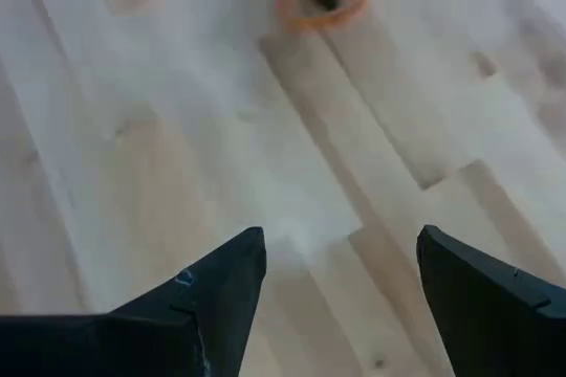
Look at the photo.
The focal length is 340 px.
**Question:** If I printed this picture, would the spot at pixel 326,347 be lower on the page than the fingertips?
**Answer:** Yes

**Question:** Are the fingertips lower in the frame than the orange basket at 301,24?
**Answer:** Yes

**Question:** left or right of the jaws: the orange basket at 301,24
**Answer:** Left

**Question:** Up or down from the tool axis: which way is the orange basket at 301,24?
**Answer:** Up

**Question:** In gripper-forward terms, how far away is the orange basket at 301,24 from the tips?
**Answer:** 0.180m

